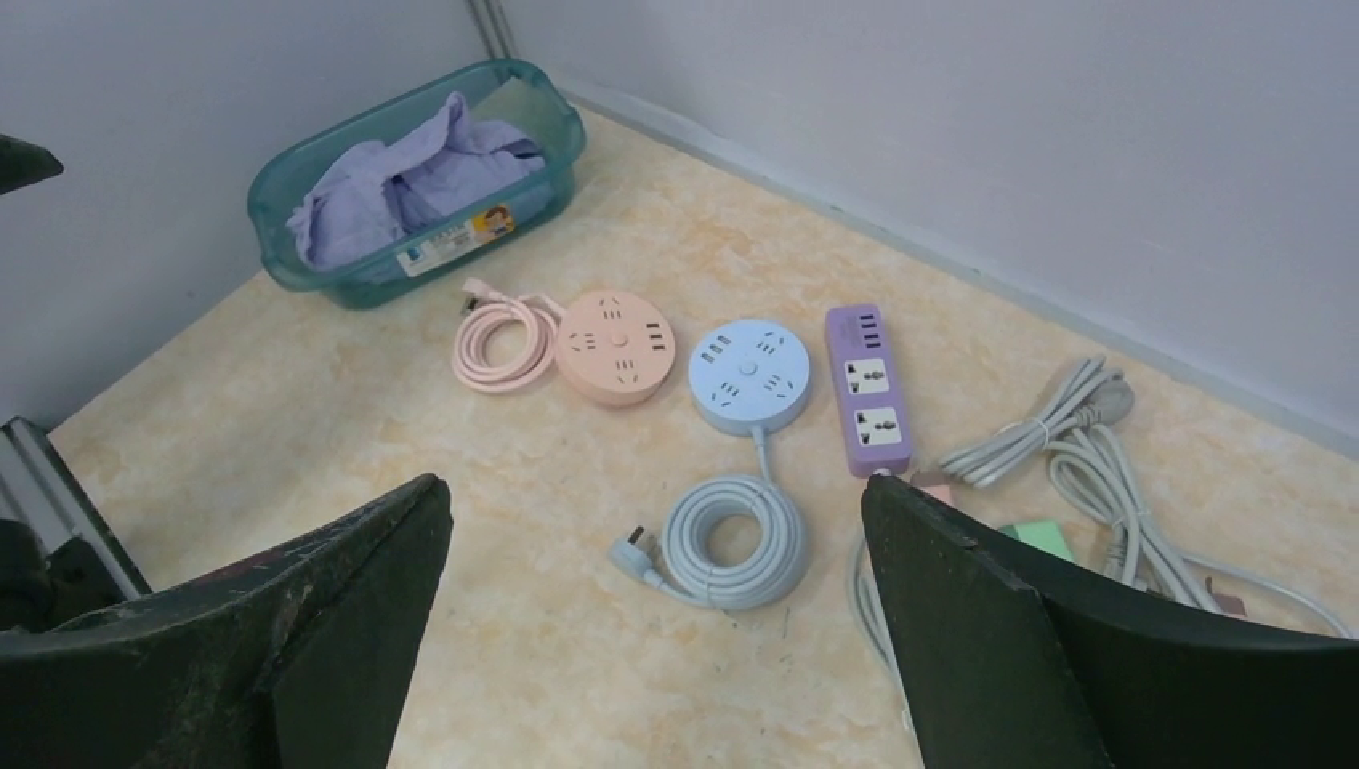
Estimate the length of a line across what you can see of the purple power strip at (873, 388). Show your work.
Real size ≈ 5.4 cm
Edges: (837, 396), (900, 384)
Size in pixels = sqrt((900 - 837)^2 + (396 - 384)^2) = 64 px
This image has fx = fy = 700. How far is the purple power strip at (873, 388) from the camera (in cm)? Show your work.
Distance from the camera = focal length * real size / size in pixels = 700 * 5.4 / 64 = 59.1 cm
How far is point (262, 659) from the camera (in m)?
0.078
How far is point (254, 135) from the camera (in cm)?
79.2
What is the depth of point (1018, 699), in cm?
8.4
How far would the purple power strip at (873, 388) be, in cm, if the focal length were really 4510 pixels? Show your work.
Distance from the camera = focal length * real size / size in pixels = 4510 * 5.4 / 64 = 380.5 cm
